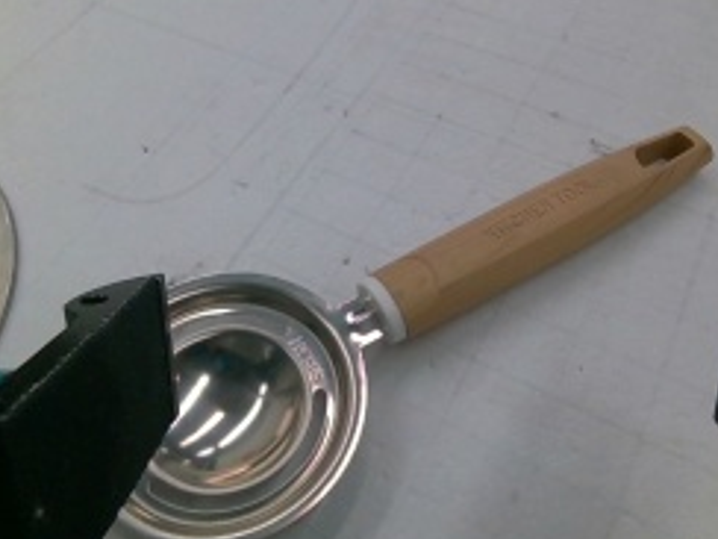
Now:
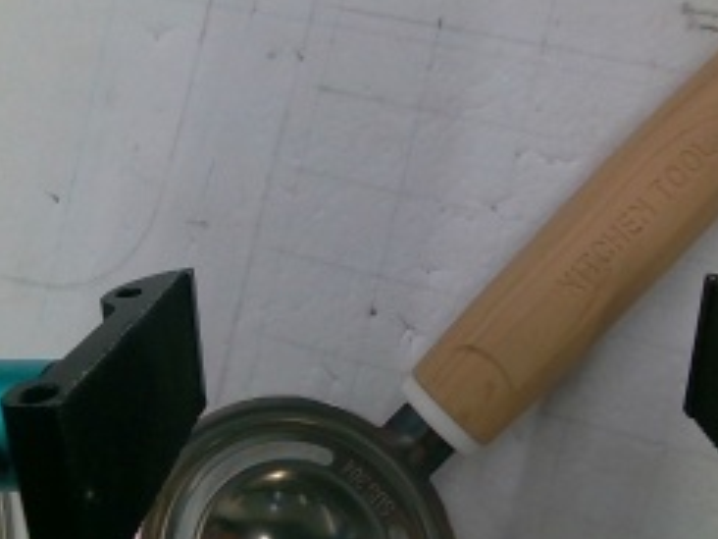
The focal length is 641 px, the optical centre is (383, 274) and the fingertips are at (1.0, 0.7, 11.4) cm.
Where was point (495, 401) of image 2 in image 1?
[423, 290]
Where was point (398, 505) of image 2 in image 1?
[327, 373]
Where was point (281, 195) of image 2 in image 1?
[306, 181]
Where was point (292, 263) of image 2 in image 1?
[298, 220]
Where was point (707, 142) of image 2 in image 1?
[591, 182]
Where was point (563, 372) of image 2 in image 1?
[473, 303]
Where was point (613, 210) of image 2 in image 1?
[527, 203]
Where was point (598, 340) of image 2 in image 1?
[501, 300]
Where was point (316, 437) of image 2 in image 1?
[281, 312]
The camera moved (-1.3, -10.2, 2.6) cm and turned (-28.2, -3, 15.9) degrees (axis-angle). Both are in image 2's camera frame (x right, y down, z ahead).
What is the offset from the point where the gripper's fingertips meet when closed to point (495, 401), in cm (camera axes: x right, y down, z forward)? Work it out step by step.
Match in image 1: (423, 290)
Lens distortion: small
Corrected for the turn = (423, 290) rotated by (28.2, 3, -15.9) degrees = (419, -65)
Parallax in y = -65 - 401 = -466 px
Pixels from centre = -65 - 274 = -339 px
Depth = (focal length * move down - pixels from centre * move ahead) / parallax = (641 * (-10.2) - (-339) * 2.6) / (-466) = (-6538.2 - (-881.4)) / (-466) = -5656.8 / (-466) = 12.1 cm
Right of the camera = (x - centre x) * depth / focal length = (495 - 383) * 12.1 / 641 = 2.1 cm
Down from the camera = (y - centre y) * depth / focal length = (401 - 274) * 12.1 / 641 = 2.4 cm
From the fingertips = (right, down, depth) - fingertips = (2.1, 2.4, 12.1) - (1.0, 0.7, 11.4) = (1.1, 1.7, 0.7) cm
Would the fingertips close on that exact spot? no
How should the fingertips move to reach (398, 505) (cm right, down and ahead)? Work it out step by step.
Match in image 1: (327, 373)
Lens distortion: small
Corrected for the turn = (327, 373) rotated by (28.2, 3, -15.9) degrees = (344, 60)
Parallax in y = 60 - 505 = -445 px
Pixels from centre = 60 - 274 = -214 px
Depth = (focal length * move down - pixels from centre * move ahead) / parallax = (641 * (-10.2) - (-214) * 2.6) / (-445) = (-6538.2 - (-556.4)) / (-445) = -5981.8 / (-445) = 13.4 cm
Right of the camera = (x - centre x) * depth / focal length = (398 - 383) * 13.4 / 641 = 0.3 cm
Down from the camera = (y - centre y) * depth / focal length = (505 - 274) * 13.4 / 641 = 4.8 cm
From the fingertips = (right, down, depth) - fingertips = (0.3, 4.8, 13.4) - (1.0, 0.7, 11.4) = (-0.7, 4.1, 2.0) cm
Would the fingertips close on that exact spot? no
